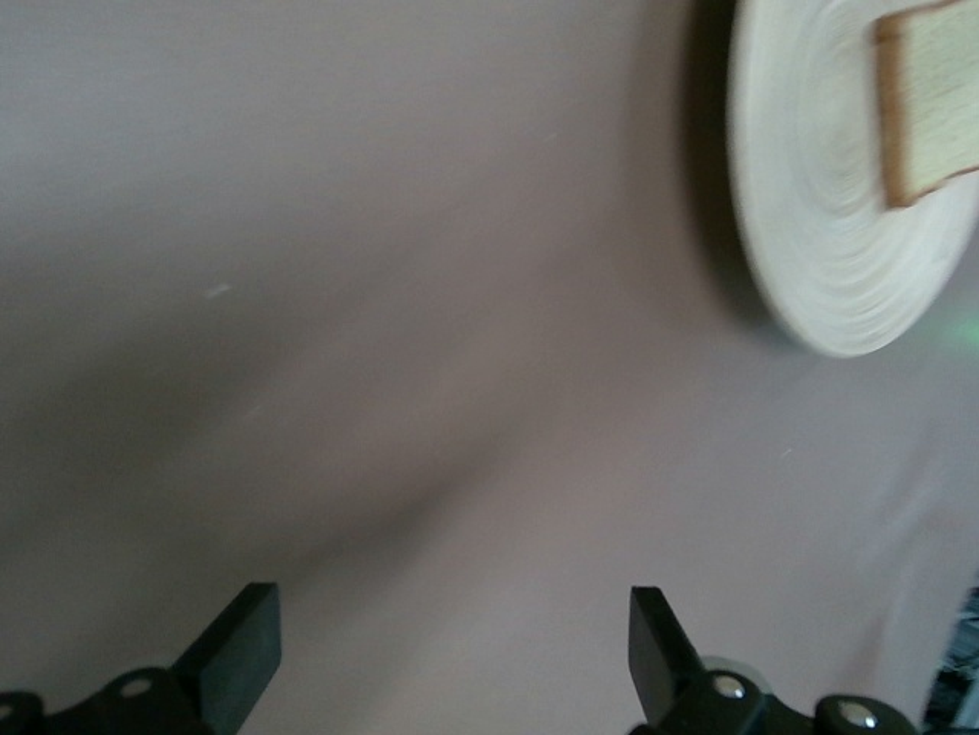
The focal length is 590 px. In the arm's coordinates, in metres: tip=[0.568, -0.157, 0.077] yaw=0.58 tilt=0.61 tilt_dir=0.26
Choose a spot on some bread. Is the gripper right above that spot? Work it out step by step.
Bread: pixel (929, 42)
Where the gripper would land: (357, 496)
Offset right in the picture ≈ 0.363 m
Offset up in the picture ≈ 0.196 m
Picture right, in the arm's axes = (cos(yaw), sin(yaw)) = (cos(0.58), sin(0.58)) = (0.836, 0.548)
Picture up, in the arm's axes = (-sin(yaw), cos(yaw)) = (-0.548, 0.836)
Move = offset right × picture right + offset up × picture up = 0.363 × (0.836, 0.548) + 0.196 × (-0.548, 0.836) = (0.196, 0.363) m
Target = tip + move = (0.568, -0.157) + (0.196, 0.363) = (0.764, 0.206) m
Length of the move = √(0.196² + 0.363²) = 0.413 m
Lined up (within 0.02 m)? 0.413 ≥ 0.02, so no
